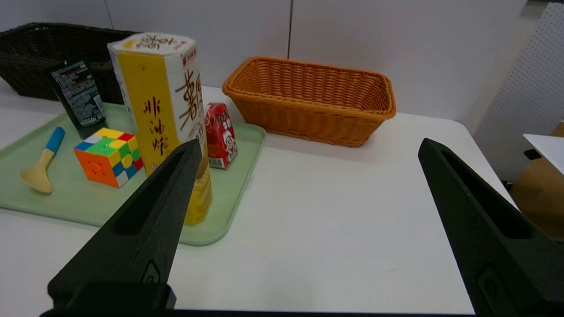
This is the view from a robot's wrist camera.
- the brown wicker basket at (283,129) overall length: 27.7cm.
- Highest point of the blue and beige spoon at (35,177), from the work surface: 2.4cm.
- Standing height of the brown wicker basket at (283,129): 9.4cm.
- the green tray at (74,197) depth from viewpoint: 37.6cm.
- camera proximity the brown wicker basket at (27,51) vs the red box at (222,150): The red box.
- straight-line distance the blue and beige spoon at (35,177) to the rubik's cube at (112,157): 11.9cm.
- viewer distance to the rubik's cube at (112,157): 36.5cm.
